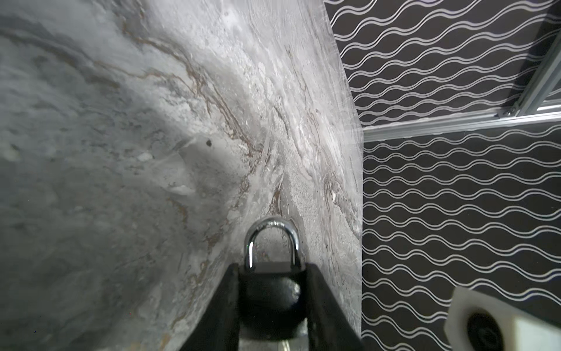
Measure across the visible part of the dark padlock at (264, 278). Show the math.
True span ≈ 2.8 cm
Edge pixels: (239, 279), (305, 277)
Apparent span = √((305 - 239)² + (279 - 277)²) = 66 px
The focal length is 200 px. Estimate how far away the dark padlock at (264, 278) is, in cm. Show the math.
Depth = focal length × true span / apparent span = 200 × 2.8 / 66 = 8.5 cm
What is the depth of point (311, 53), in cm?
30.1
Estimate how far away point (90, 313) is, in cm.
7.7
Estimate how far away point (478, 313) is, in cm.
9.7
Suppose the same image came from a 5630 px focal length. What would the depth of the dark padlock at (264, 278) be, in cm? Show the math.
Depth = focal length × true span / apparent span = 5630 × 2.8 / 66 = 238.8 cm
